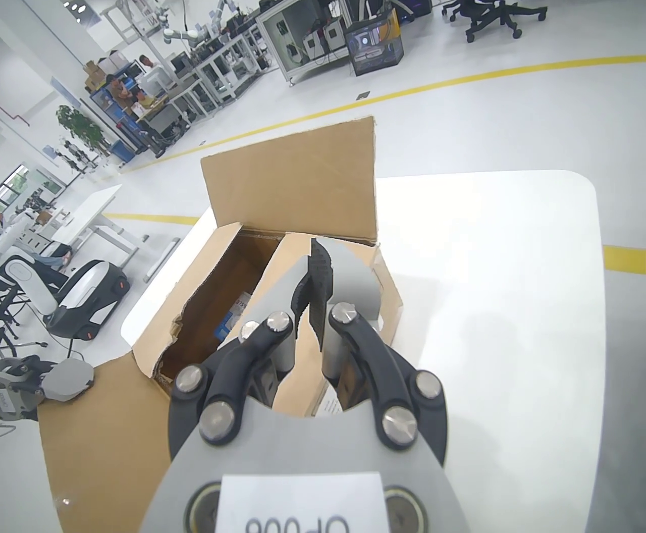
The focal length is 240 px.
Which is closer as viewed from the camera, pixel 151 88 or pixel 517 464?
pixel 517 464

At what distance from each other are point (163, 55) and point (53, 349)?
203.36 inches

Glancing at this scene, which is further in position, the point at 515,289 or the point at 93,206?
the point at 93,206

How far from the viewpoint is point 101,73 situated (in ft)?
13.426

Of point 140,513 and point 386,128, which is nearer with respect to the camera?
point 140,513

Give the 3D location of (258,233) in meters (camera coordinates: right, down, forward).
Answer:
(-0.084, -0.037, 0.372)

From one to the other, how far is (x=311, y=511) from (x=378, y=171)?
1.633 meters

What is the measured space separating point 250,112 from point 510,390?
159.19 inches

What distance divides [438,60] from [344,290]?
2.776m

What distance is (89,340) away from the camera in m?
1.834

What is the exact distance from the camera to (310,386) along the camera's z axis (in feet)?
0.669

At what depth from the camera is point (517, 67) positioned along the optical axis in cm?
147.0

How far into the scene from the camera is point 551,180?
356 millimetres

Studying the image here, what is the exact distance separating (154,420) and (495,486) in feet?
1.188

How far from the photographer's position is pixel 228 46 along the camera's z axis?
155.44 inches

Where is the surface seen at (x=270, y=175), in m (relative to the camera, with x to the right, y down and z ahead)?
(-0.054, -0.106, 0.307)

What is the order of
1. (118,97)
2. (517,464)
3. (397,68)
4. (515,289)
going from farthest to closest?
(118,97), (397,68), (515,289), (517,464)

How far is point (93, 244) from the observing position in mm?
3183

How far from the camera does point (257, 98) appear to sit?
3.665 m

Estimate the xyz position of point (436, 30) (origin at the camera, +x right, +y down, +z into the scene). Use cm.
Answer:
(132.6, -242.1, 234.6)

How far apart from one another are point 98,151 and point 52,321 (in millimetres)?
4636

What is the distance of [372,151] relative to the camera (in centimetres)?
21.8

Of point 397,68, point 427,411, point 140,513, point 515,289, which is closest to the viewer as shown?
point 427,411
